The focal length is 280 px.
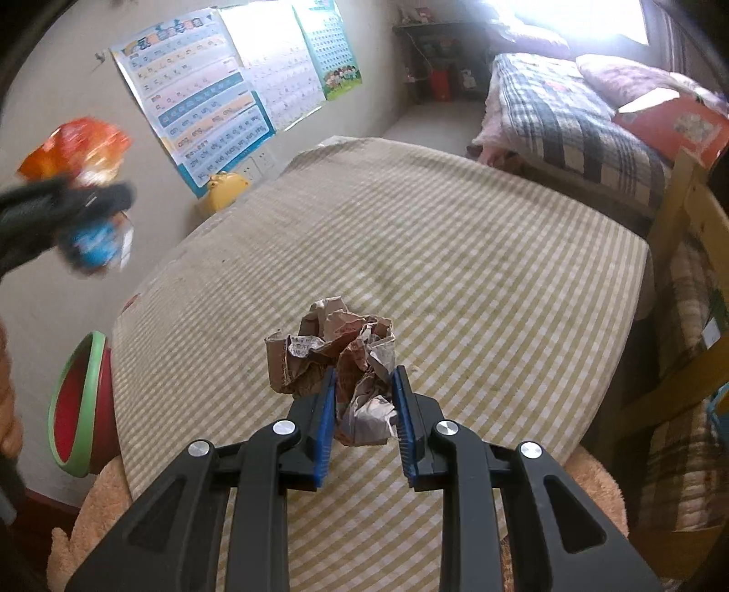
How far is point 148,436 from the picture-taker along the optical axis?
0.639ft

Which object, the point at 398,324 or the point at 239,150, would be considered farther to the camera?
the point at 239,150

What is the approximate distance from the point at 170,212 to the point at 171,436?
65.2 cm

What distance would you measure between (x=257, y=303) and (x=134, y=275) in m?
0.573

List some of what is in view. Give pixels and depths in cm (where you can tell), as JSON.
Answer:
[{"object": "bin", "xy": [78, 405]}, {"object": "paper wad", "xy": [333, 355], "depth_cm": 11.9}]

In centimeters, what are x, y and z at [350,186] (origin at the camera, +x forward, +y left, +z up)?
(32.9, 1.9, 15.3)

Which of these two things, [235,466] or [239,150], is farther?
[239,150]

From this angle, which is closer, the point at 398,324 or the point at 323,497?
the point at 323,497

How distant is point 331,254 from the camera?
264 mm

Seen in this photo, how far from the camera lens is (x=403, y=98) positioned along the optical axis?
1658 millimetres

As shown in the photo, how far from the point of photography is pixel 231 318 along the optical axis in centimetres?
25.0

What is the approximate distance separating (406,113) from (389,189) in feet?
6.381

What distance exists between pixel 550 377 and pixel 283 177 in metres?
0.439

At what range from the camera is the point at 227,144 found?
0.684 m

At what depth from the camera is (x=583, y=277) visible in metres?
0.175

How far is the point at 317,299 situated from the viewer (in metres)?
0.234

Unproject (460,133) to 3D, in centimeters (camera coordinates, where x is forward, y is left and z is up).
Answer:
(133.5, -55.4, 101.2)

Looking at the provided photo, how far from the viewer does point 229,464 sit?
6.3cm
